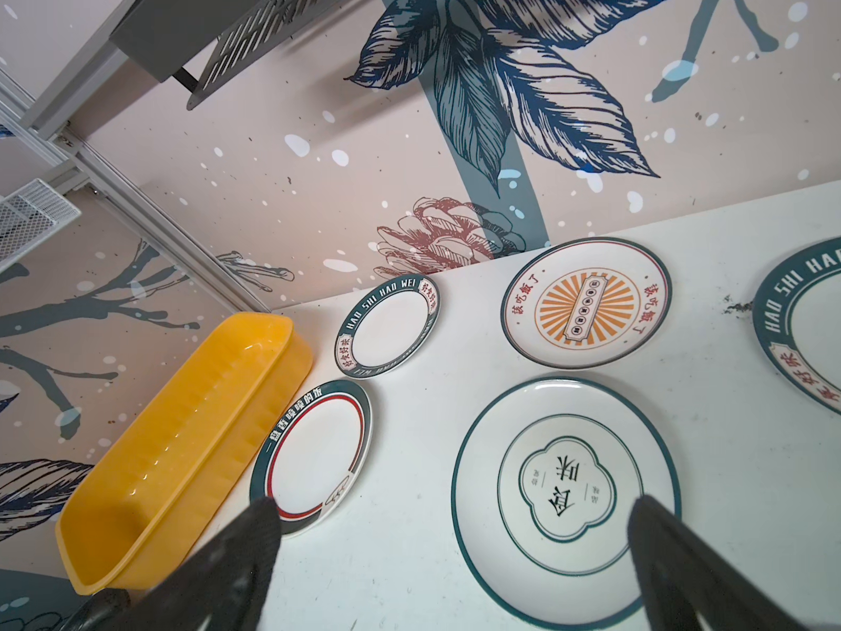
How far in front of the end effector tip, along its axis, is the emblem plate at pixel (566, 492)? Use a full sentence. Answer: Counting only the direction the gripper points, the emblem plate at pixel (566, 492) is ahead of the jaw tips by 13.5 cm.
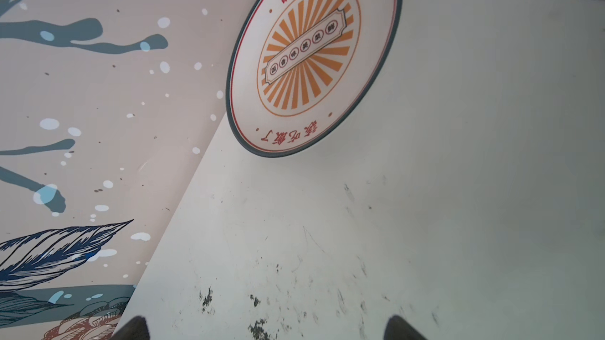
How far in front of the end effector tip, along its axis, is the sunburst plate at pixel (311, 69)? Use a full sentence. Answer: Counting only the direction the gripper points, the sunburst plate at pixel (311, 69) is ahead of the jaw tips by 17.0 cm.
